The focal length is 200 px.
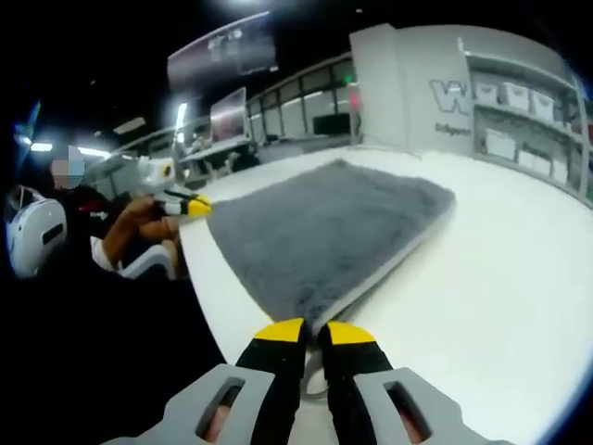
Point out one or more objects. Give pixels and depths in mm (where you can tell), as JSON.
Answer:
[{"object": "counter", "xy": [482, 297]}, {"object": "towel", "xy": [324, 232], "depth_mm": 218}, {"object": "white chair", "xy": [37, 232]}]

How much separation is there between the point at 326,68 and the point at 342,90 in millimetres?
693

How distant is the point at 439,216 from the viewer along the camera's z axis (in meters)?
0.198

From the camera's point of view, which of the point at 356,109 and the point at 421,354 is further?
the point at 356,109

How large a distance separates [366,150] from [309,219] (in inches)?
32.82

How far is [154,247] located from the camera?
40.6 centimetres

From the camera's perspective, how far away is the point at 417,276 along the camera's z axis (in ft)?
0.499

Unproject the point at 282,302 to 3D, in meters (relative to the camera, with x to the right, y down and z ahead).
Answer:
(-0.020, 0.054, 0.141)

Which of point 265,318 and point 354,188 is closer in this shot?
point 265,318

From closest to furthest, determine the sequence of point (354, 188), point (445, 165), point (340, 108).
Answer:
point (354, 188) < point (445, 165) < point (340, 108)

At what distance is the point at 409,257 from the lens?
0.176 m

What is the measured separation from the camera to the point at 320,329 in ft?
0.350

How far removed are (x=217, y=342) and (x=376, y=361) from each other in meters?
0.113

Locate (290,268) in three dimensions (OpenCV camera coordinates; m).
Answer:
(-0.016, 0.034, 0.174)

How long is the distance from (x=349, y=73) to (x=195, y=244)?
4.124 meters

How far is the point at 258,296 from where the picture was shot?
15.5 centimetres

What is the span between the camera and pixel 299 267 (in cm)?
17.3

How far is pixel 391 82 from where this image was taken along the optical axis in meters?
1.959
